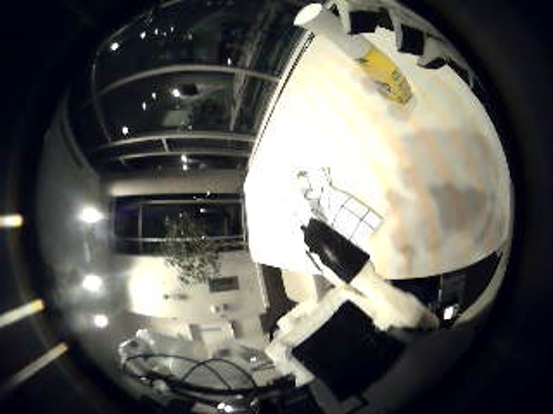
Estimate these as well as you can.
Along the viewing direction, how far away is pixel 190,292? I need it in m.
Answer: about 2.218 meters
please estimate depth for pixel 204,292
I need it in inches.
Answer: about 92.3 inches
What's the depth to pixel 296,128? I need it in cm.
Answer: about 54.9 centimeters
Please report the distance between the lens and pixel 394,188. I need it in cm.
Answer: about 20.5 centimeters
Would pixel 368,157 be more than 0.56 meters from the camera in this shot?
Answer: no
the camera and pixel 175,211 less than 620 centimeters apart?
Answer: yes
